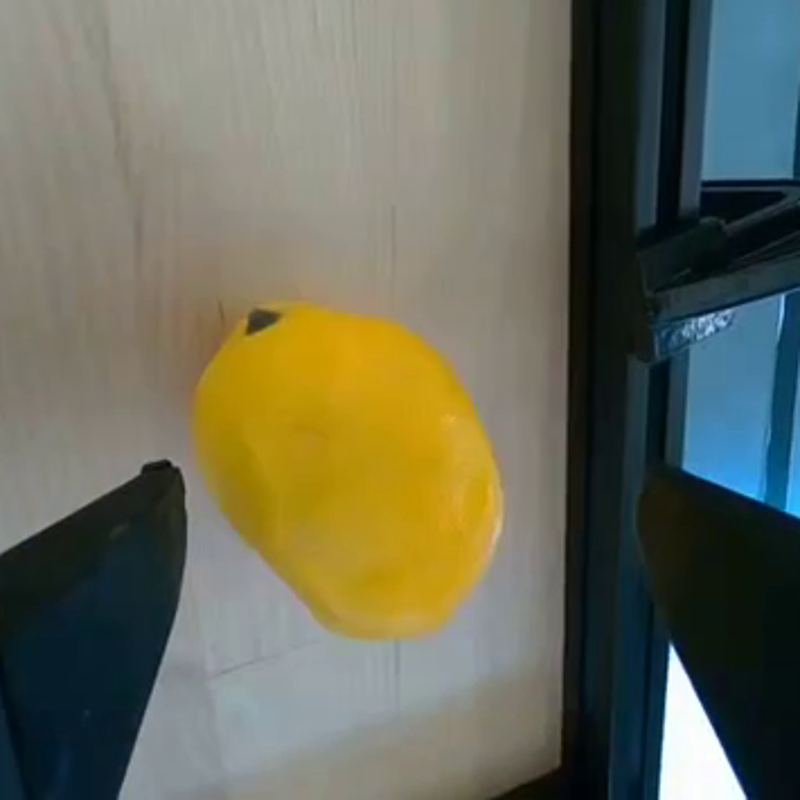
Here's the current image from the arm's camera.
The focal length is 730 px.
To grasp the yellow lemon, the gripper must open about 5.8 centimetres.
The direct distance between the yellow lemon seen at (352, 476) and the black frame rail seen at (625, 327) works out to 8.4 centimetres.
